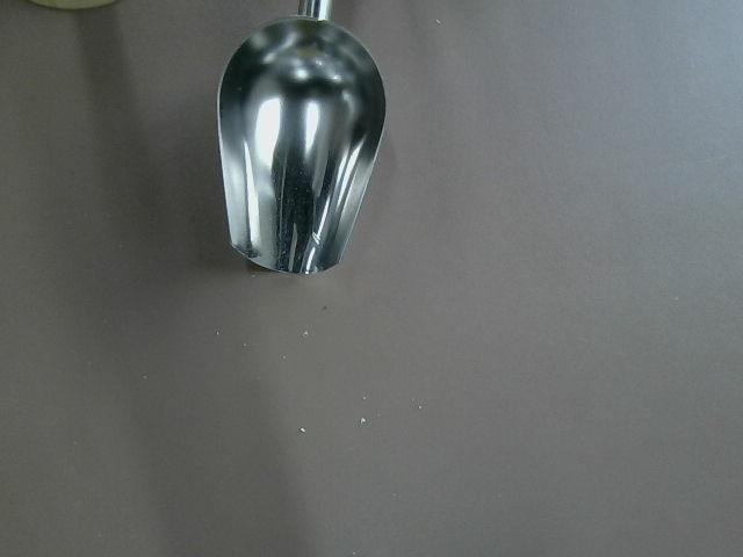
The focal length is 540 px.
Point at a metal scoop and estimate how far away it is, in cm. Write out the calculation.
Location: (300, 89)
Opposite edges: (219, 136), (380, 136)
Size in the image = 380 − 219 = 161 px
Real size ≈ 9.2 cm
Distance from the camera = focal length × real size / size in the image = 540 × 9.2 / 161 = 30.9 cm
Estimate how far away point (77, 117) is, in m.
0.34
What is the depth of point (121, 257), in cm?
34.3
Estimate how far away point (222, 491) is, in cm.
34.6
